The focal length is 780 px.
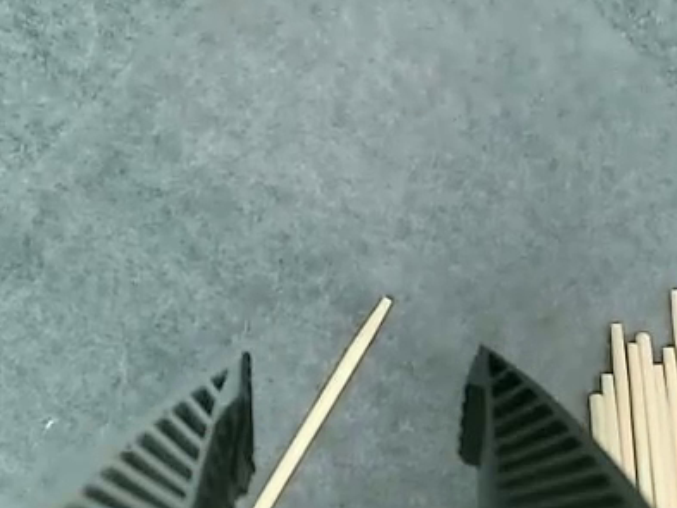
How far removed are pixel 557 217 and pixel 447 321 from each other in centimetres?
6.5

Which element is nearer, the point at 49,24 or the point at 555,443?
the point at 555,443

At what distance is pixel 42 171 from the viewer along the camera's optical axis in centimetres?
27.6

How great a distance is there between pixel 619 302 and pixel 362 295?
112mm

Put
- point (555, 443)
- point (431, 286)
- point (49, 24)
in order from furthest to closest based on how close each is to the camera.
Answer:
point (431, 286) → point (49, 24) → point (555, 443)

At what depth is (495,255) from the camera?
320 millimetres

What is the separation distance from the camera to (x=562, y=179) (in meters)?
0.33

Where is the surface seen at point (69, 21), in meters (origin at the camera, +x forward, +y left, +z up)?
(0.282, 0.098, 0.085)

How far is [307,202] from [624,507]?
0.719 feet

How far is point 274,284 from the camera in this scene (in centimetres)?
29.6

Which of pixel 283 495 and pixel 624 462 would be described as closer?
pixel 283 495

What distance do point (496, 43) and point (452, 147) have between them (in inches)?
1.90

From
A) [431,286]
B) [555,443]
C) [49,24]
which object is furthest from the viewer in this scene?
[431,286]

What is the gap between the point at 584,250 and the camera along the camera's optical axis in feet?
1.08

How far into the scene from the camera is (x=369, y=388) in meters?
0.30

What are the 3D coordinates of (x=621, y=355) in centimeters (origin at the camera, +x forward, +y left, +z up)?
(32.9, -11.7, -4.2)

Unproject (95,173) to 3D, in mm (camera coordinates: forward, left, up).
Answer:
(281, 89, 30)

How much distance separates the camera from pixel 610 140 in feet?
1.10

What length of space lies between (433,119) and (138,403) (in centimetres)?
16.0

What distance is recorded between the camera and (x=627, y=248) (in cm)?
33.6

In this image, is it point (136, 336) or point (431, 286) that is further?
point (431, 286)

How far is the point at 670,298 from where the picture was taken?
0.34m

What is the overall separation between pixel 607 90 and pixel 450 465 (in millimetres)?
171
